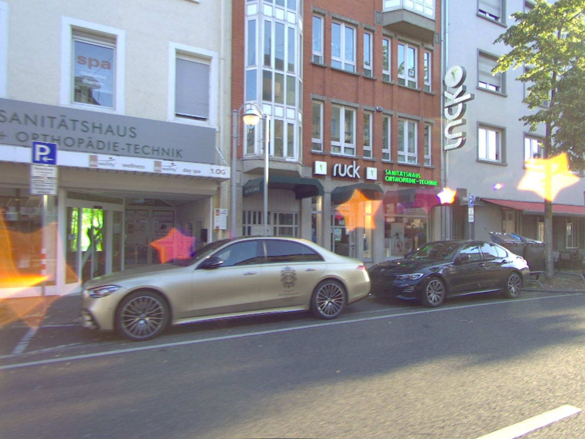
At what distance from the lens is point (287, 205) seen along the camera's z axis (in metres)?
11.5

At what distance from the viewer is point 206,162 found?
33.5ft

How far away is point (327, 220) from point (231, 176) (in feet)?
14.6

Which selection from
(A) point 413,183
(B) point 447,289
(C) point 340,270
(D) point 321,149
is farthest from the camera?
(A) point 413,183

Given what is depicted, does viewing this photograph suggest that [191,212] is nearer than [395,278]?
No

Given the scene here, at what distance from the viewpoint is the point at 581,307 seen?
7417 millimetres

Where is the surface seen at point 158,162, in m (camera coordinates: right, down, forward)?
(-3.16, -1.30, 8.41)

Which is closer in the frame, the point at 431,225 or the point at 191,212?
the point at 191,212

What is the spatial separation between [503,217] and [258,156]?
12.7m

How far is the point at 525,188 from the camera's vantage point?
1753 cm

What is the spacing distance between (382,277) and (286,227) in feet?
15.9

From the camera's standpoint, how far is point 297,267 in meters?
6.41

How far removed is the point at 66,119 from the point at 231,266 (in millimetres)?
4956

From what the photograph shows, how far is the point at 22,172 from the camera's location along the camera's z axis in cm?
779

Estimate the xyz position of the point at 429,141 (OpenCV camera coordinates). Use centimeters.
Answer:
(549, -301, 1458)

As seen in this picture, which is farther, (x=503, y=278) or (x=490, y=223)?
(x=490, y=223)

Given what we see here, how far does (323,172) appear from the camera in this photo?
11996mm

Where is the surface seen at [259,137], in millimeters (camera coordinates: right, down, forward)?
(-987, -2306, 10549)

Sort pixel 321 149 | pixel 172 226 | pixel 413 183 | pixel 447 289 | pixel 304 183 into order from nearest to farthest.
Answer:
pixel 447 289 → pixel 304 183 → pixel 321 149 → pixel 413 183 → pixel 172 226

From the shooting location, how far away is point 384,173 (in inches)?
514

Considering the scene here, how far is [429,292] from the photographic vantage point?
7824 mm

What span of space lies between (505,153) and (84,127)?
17.0 meters

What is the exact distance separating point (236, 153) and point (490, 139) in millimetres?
12464
